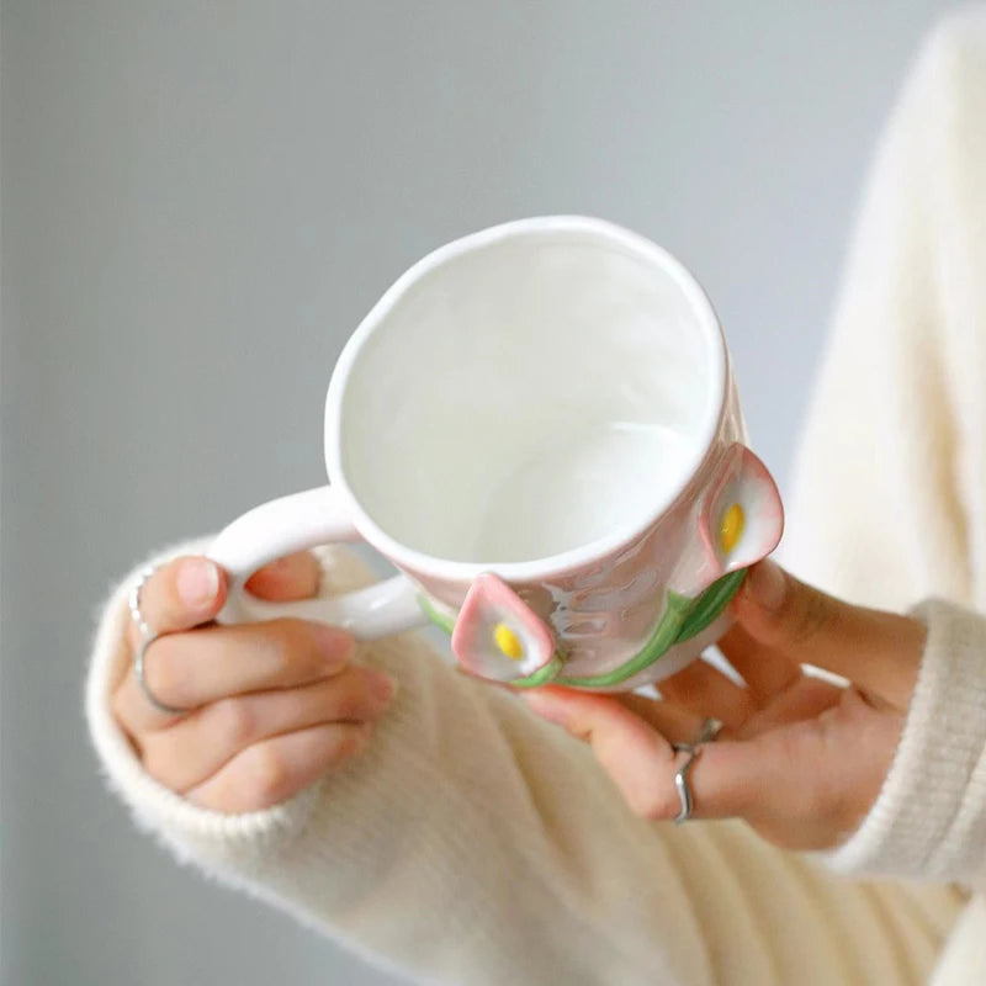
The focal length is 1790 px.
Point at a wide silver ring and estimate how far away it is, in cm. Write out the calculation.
Pixel: (685, 767)
Endpoints: (674, 823), (710, 716)
Apparent span = sqrt((710 - 674)^2 + (823 - 716)^2) = 113 px
Real span ≈ 2.7 cm
Depth = focal length * real span / apparent span = 1790 * 2.7 / 113 = 42.8 cm
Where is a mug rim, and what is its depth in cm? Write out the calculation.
Pixel: (594, 545)
Endpoints: (358, 526), (694, 279)
Apparent span = sqrt((694 - 358)^2 + (526 - 279)^2) = 417 px
Real span ≈ 8.0 cm
Depth = focal length * real span / apparent span = 1790 * 8.0 / 417 = 34.3 cm
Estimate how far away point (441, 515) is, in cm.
40.8
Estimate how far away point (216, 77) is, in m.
0.564
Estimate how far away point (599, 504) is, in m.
0.422
